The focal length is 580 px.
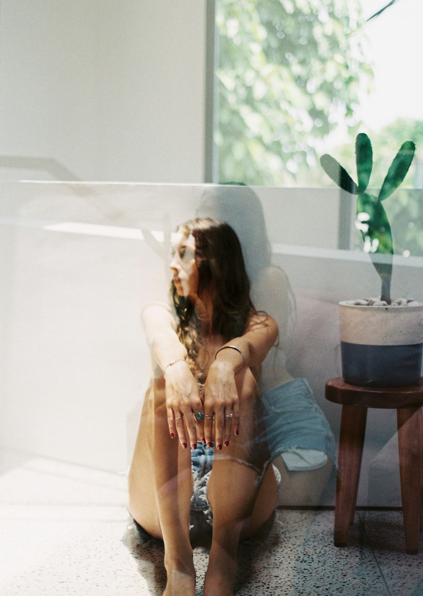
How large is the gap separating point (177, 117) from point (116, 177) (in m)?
0.18

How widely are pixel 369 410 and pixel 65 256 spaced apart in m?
0.79

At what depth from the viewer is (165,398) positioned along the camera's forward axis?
1.28 metres

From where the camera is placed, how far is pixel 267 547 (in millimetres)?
1372

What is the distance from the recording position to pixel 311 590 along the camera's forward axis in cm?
136

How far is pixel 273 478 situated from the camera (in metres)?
1.37

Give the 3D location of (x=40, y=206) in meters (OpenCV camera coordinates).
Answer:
(-0.38, -0.20, 1.28)

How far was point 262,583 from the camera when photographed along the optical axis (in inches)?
53.2

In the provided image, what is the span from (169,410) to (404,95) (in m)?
0.90

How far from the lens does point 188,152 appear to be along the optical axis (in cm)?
125

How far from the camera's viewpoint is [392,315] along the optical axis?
1329mm

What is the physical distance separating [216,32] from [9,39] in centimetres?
44

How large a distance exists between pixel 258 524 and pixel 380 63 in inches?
43.6

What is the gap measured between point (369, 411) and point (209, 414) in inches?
15.9

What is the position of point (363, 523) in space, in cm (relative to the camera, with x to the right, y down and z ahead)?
(37, 55, 142)

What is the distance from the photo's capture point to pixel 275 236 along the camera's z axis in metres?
1.30

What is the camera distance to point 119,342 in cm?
130

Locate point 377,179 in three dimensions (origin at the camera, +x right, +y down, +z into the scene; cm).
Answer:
(38, -27, 135)
